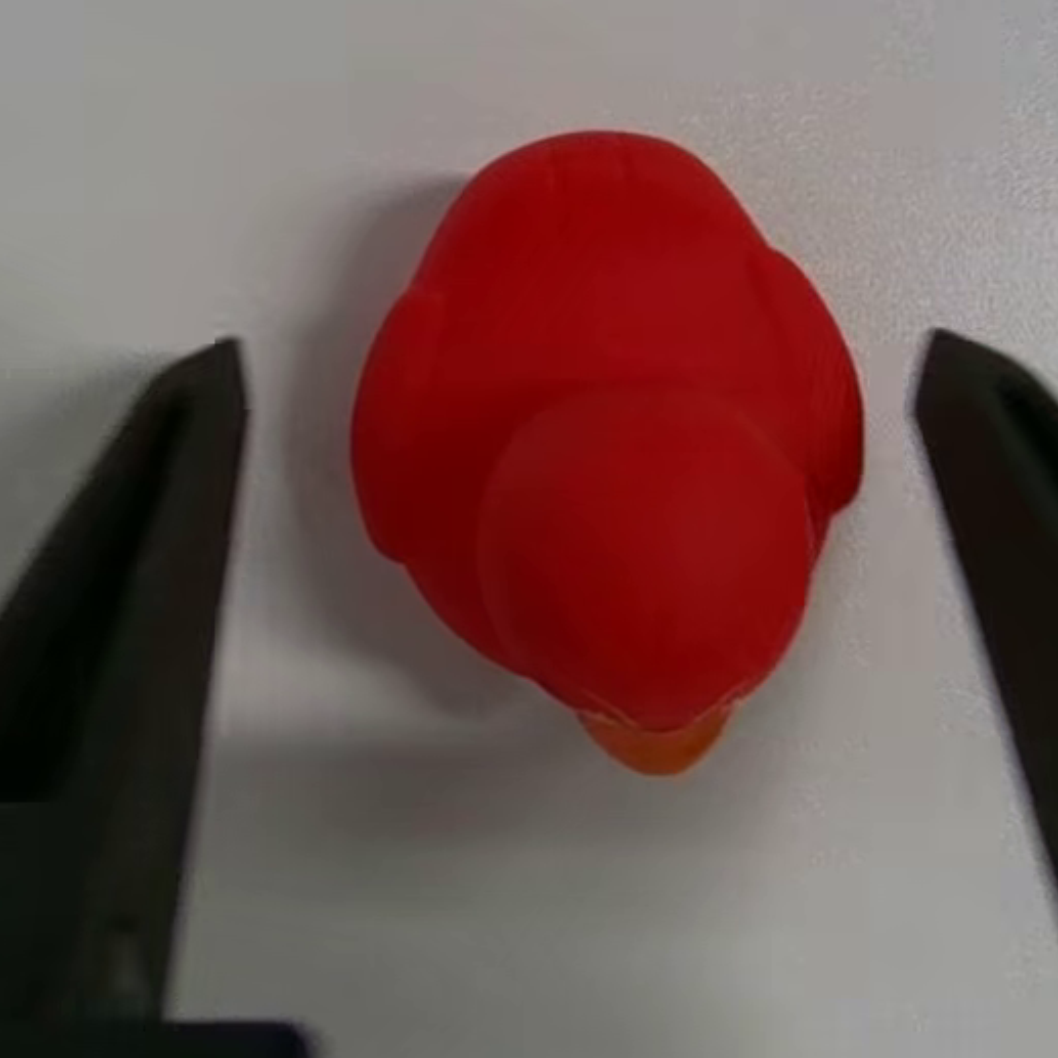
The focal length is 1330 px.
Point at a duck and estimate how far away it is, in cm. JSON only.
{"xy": [612, 449], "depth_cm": 9.8}
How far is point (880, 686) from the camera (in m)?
0.14
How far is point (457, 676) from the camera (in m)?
0.14
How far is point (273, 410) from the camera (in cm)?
13.5
